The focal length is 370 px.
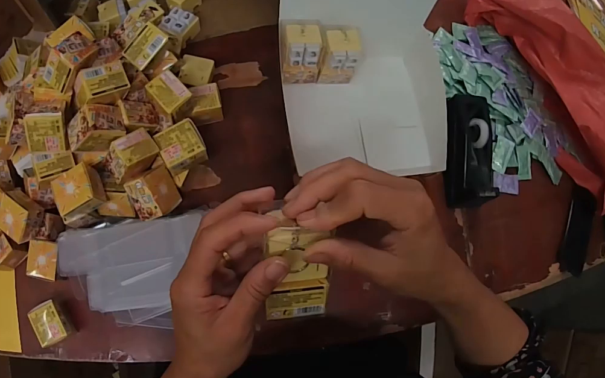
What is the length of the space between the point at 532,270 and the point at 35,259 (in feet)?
2.376

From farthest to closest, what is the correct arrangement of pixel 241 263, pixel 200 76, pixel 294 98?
pixel 294 98
pixel 200 76
pixel 241 263

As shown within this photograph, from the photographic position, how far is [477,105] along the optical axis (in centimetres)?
48.0

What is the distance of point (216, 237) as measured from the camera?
0.752 feet

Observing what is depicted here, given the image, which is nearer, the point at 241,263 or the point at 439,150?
the point at 241,263

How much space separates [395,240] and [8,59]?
0.538 metres

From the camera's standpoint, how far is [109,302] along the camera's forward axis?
365 mm

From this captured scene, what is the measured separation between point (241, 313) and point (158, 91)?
26.0 centimetres

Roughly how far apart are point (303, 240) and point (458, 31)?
1.739 ft

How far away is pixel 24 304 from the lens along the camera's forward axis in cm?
37.5

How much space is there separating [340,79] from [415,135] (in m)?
0.134

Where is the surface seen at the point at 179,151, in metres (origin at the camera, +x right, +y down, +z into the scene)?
(-0.137, -0.042, 0.396)

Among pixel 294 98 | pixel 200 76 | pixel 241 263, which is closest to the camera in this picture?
pixel 241 263

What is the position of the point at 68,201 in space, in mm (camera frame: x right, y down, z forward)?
(-251, 13, 342)

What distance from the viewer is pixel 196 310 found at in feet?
0.754

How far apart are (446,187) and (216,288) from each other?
36.7 centimetres

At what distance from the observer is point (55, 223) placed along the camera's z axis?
1.267 feet

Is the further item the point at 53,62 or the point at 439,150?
the point at 439,150

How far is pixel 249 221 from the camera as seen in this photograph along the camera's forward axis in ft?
0.768

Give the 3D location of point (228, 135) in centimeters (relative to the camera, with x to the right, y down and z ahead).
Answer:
(-9.9, -7.2, 48.5)

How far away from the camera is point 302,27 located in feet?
1.438

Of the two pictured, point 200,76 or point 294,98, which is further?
point 294,98

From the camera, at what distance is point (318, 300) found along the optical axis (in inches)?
11.07
